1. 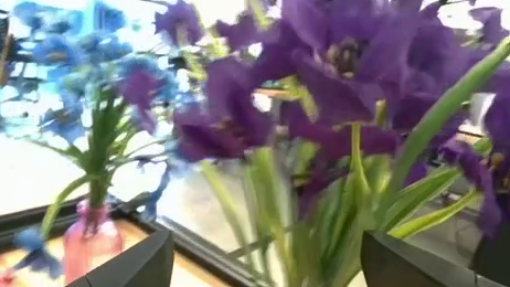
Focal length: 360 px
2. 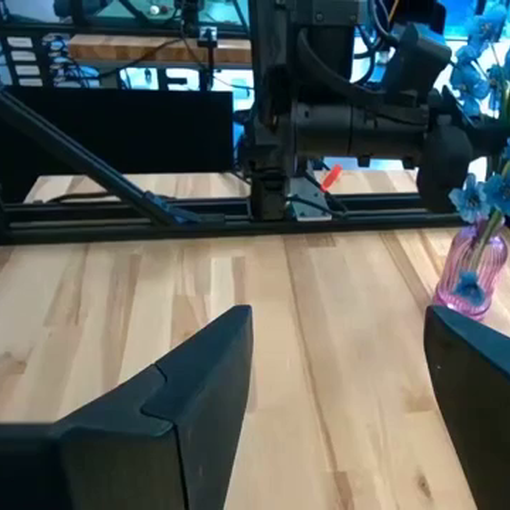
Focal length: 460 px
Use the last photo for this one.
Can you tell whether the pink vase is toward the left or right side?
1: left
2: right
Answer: 2
